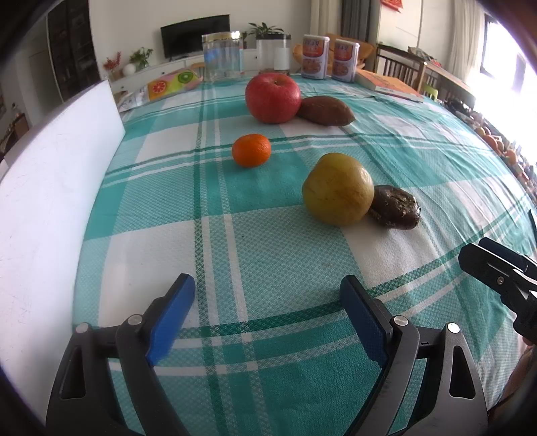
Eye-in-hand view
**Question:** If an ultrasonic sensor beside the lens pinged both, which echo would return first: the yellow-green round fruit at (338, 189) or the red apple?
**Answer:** the yellow-green round fruit

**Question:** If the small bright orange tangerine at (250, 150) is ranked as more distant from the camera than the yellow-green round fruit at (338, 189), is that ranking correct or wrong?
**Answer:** correct

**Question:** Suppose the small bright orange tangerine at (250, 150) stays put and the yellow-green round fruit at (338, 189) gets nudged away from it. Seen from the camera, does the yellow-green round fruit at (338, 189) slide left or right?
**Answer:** right

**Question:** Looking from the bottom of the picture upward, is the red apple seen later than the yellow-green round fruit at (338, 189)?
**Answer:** yes

